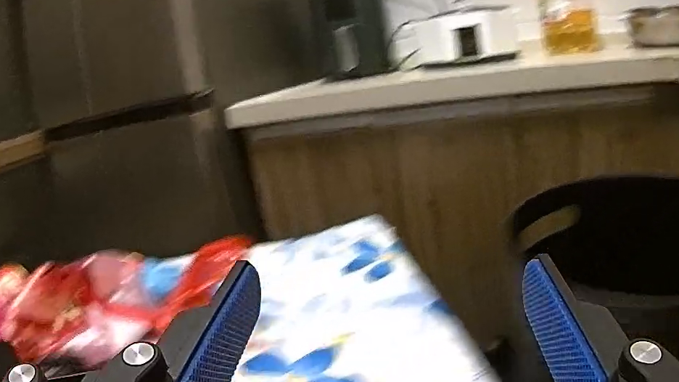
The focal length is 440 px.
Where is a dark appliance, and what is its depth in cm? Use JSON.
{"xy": [347, 26], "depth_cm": 117.1}
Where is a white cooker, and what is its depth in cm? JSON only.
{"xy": [463, 35], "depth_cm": 104.6}
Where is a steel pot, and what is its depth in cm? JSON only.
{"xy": [667, 26], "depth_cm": 97.5}
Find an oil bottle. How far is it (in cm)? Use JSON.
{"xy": [569, 1], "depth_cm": 105.3}
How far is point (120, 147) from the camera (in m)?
0.956
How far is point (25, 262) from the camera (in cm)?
104.8
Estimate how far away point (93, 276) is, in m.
0.285
